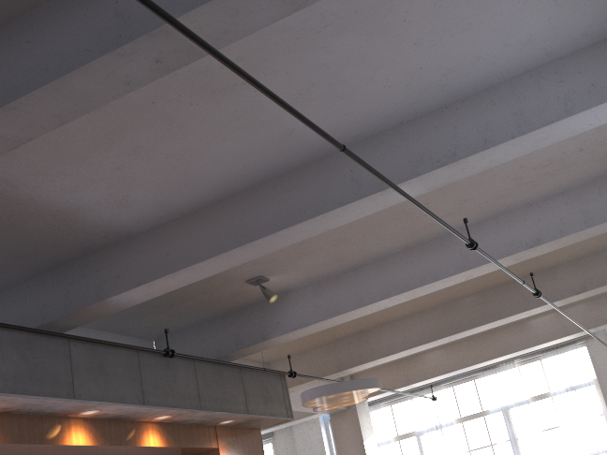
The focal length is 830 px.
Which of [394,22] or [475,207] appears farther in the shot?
[475,207]

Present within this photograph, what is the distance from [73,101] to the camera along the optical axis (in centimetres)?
473

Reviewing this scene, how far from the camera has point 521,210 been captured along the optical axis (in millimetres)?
9108

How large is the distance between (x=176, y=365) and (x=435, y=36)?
5328 mm

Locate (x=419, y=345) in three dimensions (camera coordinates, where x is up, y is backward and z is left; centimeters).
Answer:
(-178, -1235, -174)

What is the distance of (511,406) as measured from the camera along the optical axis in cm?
1697

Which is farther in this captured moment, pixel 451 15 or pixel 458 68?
pixel 458 68

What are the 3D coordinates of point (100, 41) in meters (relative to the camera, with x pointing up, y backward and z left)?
(0.97, -4.42, 1.05)

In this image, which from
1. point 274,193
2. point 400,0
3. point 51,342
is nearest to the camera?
point 400,0

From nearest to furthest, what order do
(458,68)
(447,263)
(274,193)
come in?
(458,68) → (274,193) → (447,263)

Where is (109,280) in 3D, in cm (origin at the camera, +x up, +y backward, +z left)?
(-49, -783, 178)

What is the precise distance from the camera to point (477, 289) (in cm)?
1198

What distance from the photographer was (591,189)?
8779 millimetres

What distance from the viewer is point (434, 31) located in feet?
18.4

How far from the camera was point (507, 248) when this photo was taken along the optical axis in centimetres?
908

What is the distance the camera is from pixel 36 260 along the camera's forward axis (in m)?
7.93

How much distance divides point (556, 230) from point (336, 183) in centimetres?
317

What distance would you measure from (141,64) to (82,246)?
3665 mm

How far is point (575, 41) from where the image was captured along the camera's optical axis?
6.07 metres

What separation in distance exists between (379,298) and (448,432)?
8778 mm

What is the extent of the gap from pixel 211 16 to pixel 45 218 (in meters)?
3.51

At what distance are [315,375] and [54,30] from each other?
9227mm
